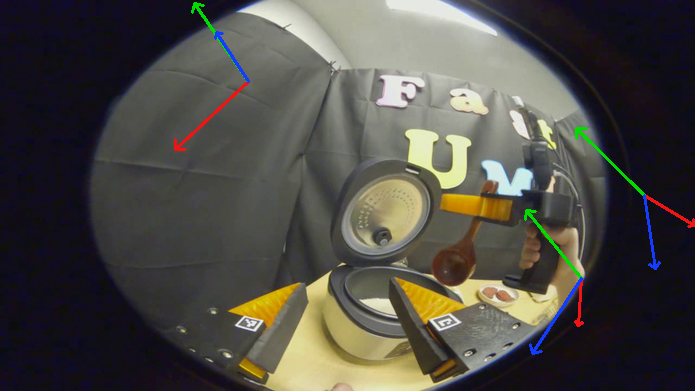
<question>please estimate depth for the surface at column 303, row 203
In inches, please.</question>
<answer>38 inches.</answer>
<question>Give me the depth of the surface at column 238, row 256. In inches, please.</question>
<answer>23 inches.</answer>
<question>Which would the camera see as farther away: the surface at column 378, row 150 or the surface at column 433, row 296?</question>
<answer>The surface at column 378, row 150.</answer>
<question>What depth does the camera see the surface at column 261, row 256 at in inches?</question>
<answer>28 inches.</answer>
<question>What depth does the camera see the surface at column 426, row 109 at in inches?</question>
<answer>33 inches.</answer>
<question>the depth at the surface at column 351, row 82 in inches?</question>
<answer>40 inches.</answer>
